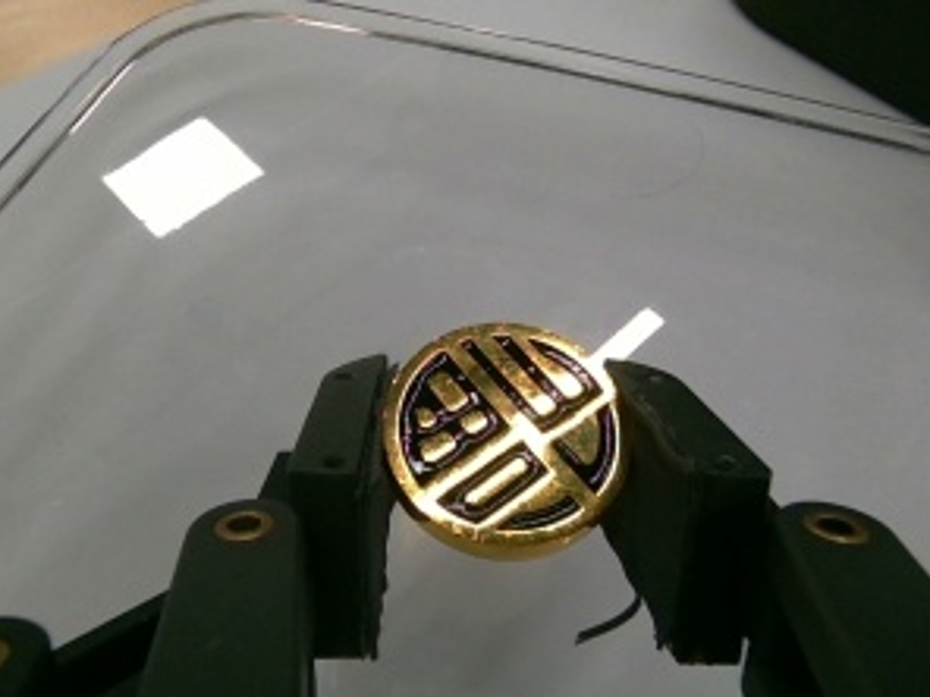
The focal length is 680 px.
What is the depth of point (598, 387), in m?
0.10
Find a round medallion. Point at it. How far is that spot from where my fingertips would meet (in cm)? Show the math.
Where the fingertips would meet: pixel (495, 422), depth: about 11.4 cm
Round medallion: pixel (504, 441), depth: about 9.2 cm
Forward = object depth - fingertip depth = 9.2 - 11.4 = -2.2 cm
Right of the fingertips: about -0.1 cm
Down from the fingertips: about 0.1 cm
Total distance = sqrt(forward^2 + right^2 + down^2) = sqrt((-2.2)^2 + (-0.1)^2 + 0.1^2) = 2.2 cm
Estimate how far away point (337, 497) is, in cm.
7.5
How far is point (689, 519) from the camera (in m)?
0.07
